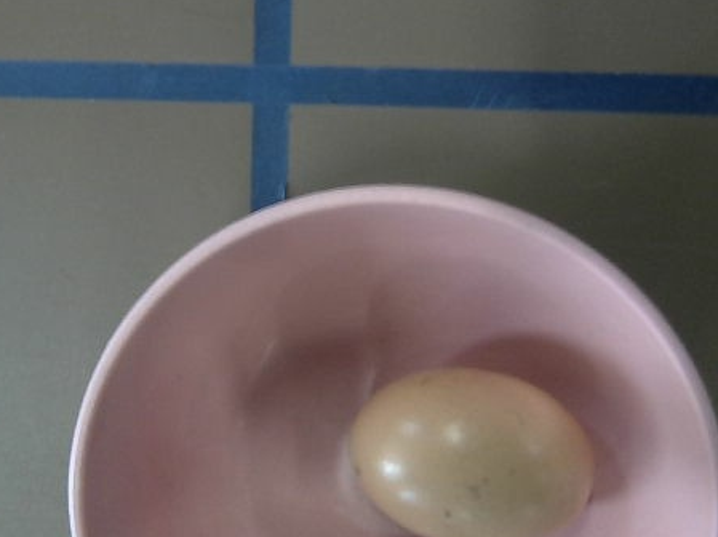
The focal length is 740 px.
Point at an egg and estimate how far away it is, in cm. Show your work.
Location: (467, 454)
Edge pixels: (352, 457), (592, 457)
Apparent size = 592 - 352 = 240 px
True size ≈ 5.7 cm
Distance = focal length × true size / apparent size = 740 × 5.7 / 240 = 17.6 cm
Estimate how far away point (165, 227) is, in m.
0.202
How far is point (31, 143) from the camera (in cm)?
20.3
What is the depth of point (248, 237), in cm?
14.8
